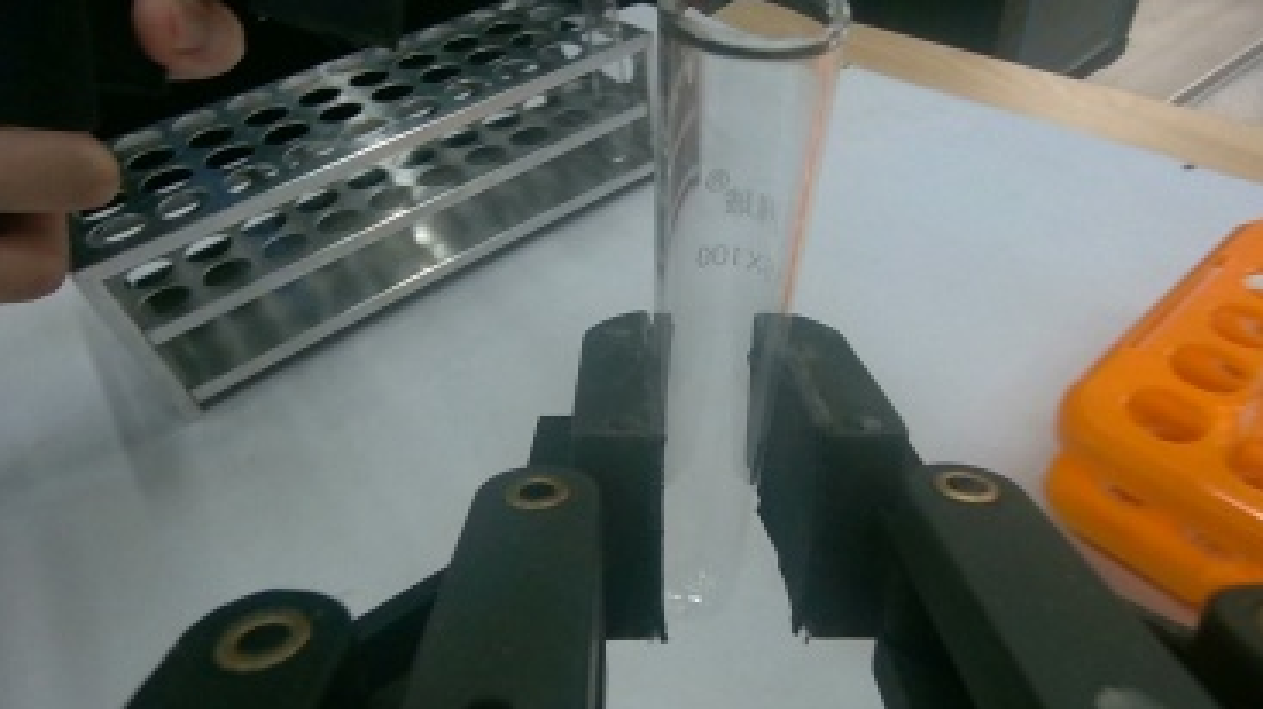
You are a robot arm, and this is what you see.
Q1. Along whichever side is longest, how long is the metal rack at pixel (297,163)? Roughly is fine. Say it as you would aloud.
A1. Two hundred thirty-seven millimetres

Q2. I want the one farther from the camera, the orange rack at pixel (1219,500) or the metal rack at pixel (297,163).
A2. The metal rack

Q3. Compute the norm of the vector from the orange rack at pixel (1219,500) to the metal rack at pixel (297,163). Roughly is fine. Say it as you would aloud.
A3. Three hundred seven millimetres

